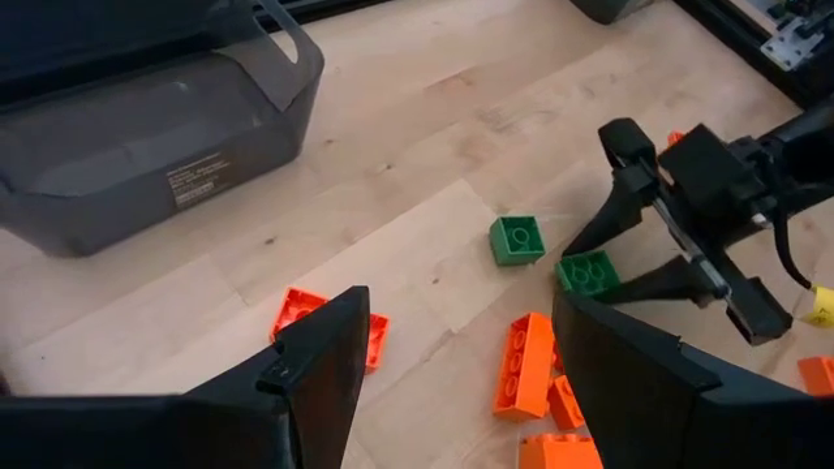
Q1. Could you tell me the side and height adjustment to line the gripper up with the grey bin at (x=128, y=143)?
[A] right by 8.5 inches, then up by 0.7 inches
[B] left by 8.5 inches, then up by 0.7 inches
A1. B

Q2. For the fingertips to meet the orange block at (x=519, y=404), what sideways, vertical and forward/back shift is required?
[A] left by 1.9 inches, then down by 4.9 inches, then forward by 4.2 inches
[B] left by 1.9 inches, then up by 4.9 inches, then forward by 4.2 inches
[C] right by 1.9 inches, then down by 4.9 inches, then forward by 4.2 inches
[D] right by 1.9 inches, then up by 4.9 inches, then forward by 4.2 inches
A2. C

Q3. I need to know whether the orange brick at (x=566, y=412) is less than 4 inches from the hand's fingertips.
[A] Yes
[B] No
A3. B

Q4. If the end effector travels 10 inches straight along where it's pointed, does it stop short of the grey bin at (x=128, y=143)?
[A] No
[B] Yes
A4. A

